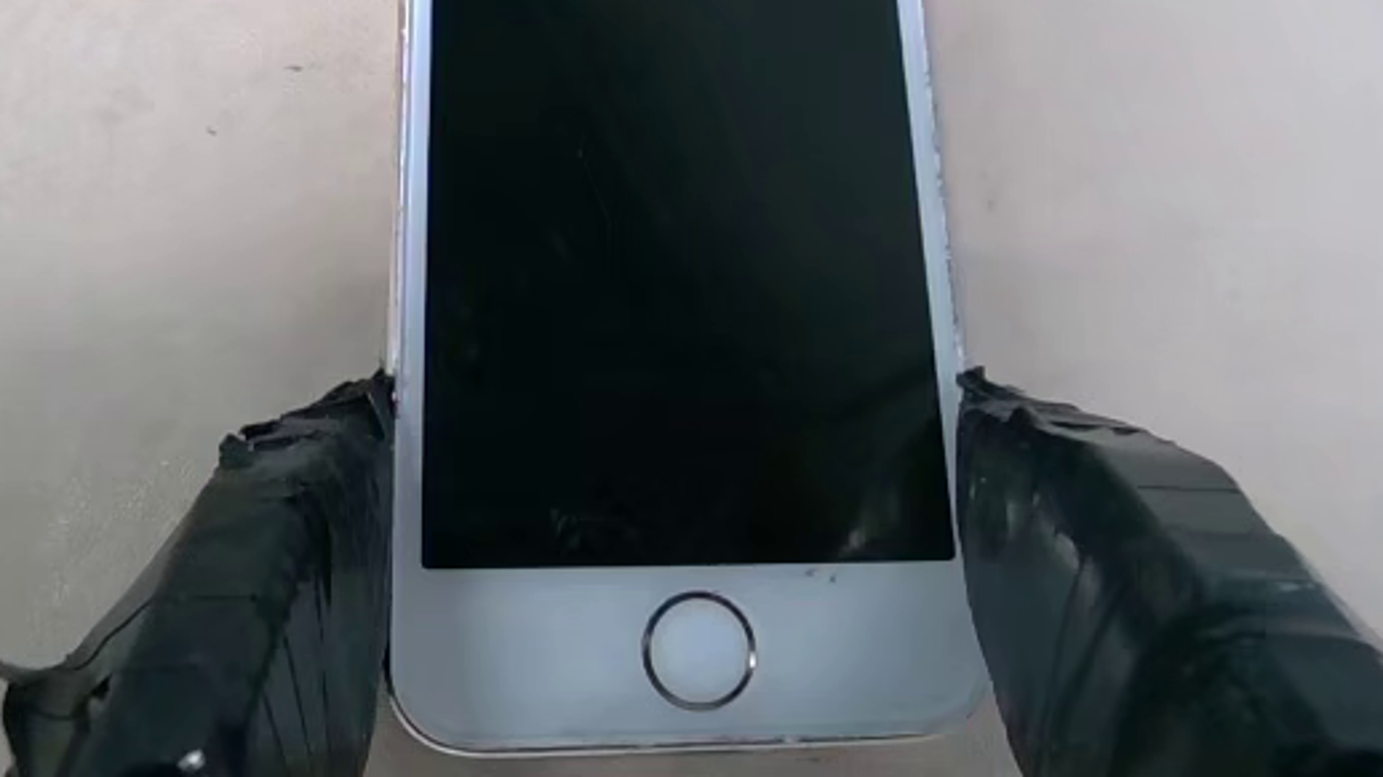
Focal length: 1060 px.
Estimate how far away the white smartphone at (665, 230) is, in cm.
10.8
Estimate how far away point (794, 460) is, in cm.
10.0
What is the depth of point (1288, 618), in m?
0.060
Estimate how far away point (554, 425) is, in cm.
10.0
